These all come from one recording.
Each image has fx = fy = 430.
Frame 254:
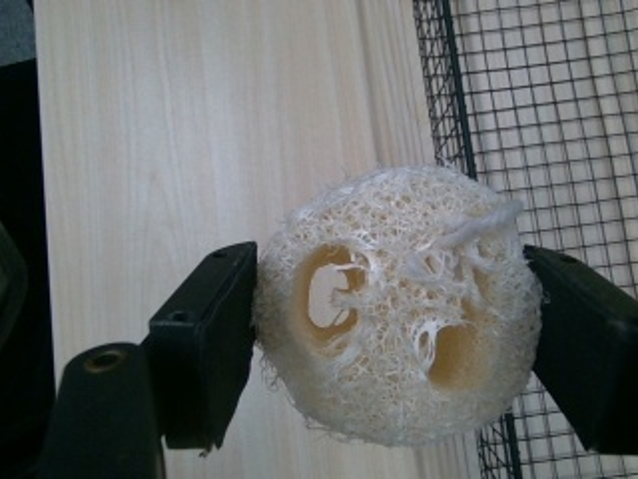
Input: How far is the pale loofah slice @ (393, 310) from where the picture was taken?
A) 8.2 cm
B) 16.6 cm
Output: A
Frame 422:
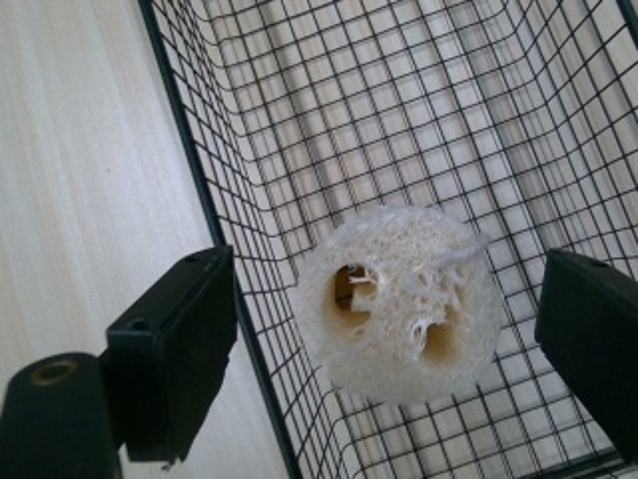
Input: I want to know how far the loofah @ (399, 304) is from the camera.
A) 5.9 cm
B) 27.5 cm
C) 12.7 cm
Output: C
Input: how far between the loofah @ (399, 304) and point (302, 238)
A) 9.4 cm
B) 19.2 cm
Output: A
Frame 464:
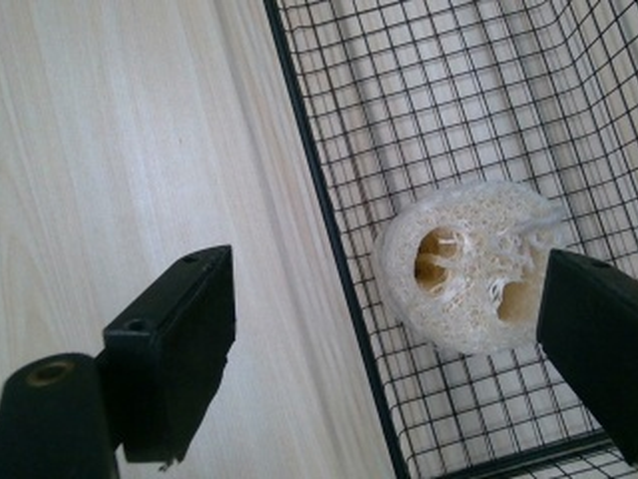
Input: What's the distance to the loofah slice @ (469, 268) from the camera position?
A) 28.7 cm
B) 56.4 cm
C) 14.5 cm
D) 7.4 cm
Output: C
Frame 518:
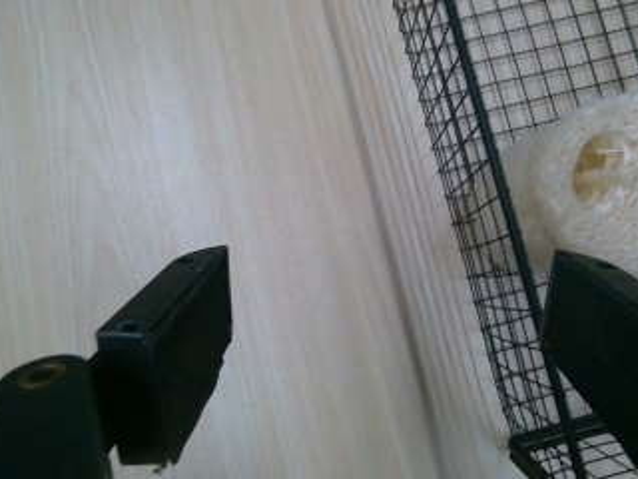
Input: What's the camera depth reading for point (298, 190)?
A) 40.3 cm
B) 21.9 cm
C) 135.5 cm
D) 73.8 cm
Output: B
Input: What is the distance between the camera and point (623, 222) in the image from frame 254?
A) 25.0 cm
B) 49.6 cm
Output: A
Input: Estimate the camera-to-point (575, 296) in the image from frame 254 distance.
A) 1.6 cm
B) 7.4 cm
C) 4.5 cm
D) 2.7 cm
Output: B
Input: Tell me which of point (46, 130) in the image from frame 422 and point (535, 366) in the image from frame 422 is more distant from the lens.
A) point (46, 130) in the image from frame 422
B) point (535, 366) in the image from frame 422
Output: A
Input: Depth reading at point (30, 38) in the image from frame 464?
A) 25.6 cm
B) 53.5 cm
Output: A
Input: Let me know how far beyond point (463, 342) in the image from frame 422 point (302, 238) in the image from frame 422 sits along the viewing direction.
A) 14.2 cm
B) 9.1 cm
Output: B
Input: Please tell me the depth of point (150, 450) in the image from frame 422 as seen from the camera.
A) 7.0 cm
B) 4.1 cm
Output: A
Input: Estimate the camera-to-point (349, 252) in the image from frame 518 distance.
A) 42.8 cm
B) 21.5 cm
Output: B
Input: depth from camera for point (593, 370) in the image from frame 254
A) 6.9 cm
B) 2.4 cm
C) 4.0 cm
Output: A
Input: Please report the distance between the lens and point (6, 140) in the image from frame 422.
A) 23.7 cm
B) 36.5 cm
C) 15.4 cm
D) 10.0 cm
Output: A
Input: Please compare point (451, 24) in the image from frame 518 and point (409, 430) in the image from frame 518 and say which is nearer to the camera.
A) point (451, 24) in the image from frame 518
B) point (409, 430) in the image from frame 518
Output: A
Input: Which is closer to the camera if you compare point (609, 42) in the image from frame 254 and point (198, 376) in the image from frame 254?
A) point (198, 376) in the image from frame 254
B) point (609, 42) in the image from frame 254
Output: A
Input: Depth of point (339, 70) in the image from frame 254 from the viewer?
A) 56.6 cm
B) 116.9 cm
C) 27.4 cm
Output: C
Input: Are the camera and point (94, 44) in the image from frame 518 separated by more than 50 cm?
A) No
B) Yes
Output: A
